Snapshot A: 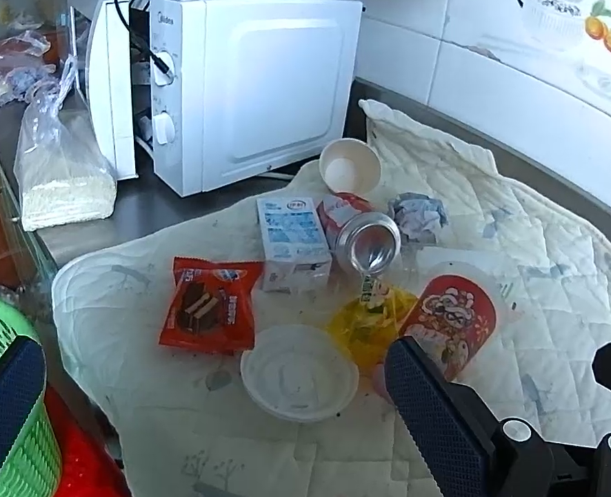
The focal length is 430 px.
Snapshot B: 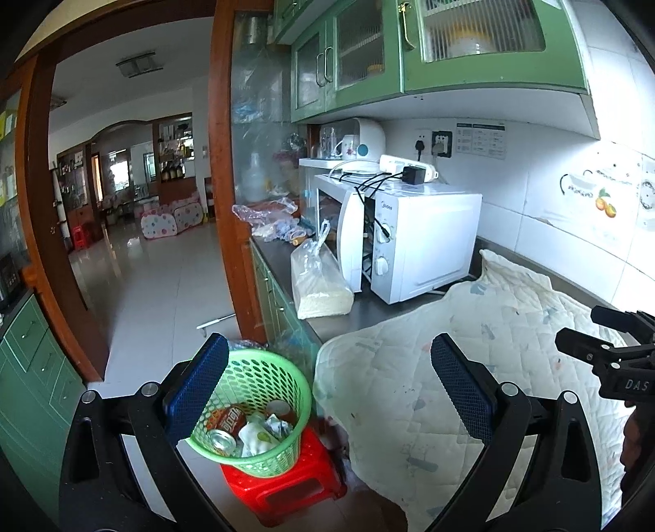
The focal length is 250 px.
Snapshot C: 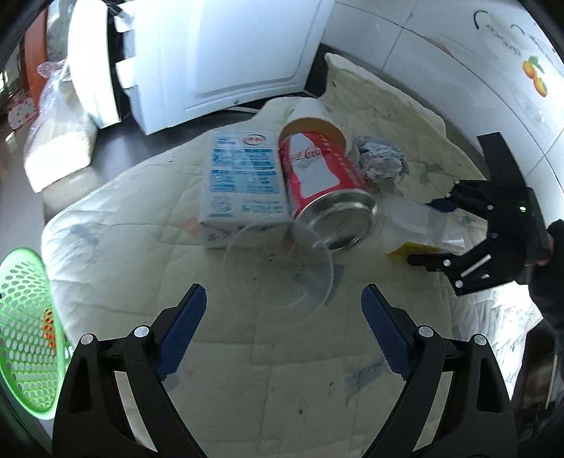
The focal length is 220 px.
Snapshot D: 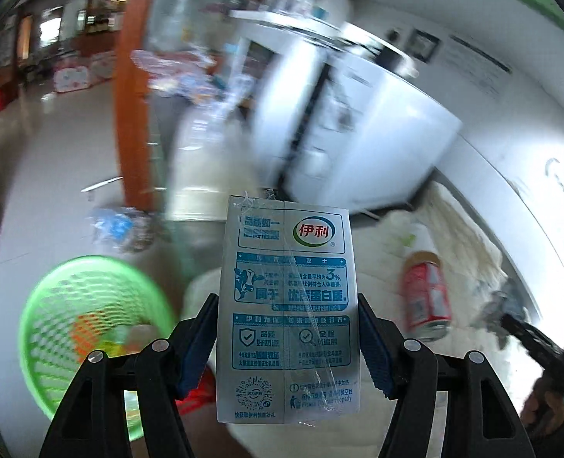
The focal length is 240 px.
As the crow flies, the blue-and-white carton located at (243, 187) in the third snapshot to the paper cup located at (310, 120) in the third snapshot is 10.2 cm.
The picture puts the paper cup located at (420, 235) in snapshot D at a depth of 34.6 cm.
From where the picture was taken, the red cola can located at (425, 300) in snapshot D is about 25.8 cm away.
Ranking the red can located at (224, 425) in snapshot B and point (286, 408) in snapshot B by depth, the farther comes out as point (286, 408) in snapshot B.
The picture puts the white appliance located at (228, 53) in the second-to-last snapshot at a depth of 19.3 cm.
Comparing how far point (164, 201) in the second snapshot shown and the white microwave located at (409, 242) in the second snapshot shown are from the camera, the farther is point (164, 201) in the second snapshot shown.
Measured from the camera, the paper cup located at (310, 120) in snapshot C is 19.5 cm away.
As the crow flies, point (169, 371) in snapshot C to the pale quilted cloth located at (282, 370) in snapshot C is 10.0 cm.
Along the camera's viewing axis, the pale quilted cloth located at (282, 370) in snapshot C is 13.4 cm out.
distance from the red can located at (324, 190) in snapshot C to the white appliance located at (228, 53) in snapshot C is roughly 21.8 cm
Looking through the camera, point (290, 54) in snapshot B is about 88.0 cm away.
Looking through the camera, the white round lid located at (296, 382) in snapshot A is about 33.1 cm away.
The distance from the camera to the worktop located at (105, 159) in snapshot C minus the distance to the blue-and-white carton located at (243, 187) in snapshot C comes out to 3.6 cm.
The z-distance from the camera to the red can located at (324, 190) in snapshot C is 13.3 cm.
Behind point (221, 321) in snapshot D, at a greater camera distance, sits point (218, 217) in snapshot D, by 22.4 cm.
